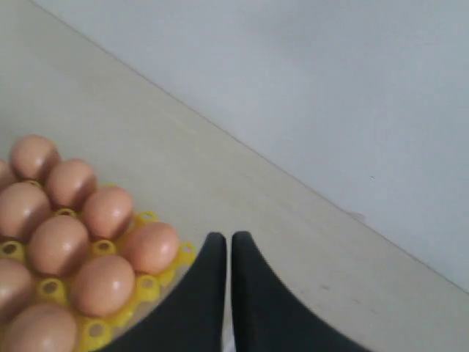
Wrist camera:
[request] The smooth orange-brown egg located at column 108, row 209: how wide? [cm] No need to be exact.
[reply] 4
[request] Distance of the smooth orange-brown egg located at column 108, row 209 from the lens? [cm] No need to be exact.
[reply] 30
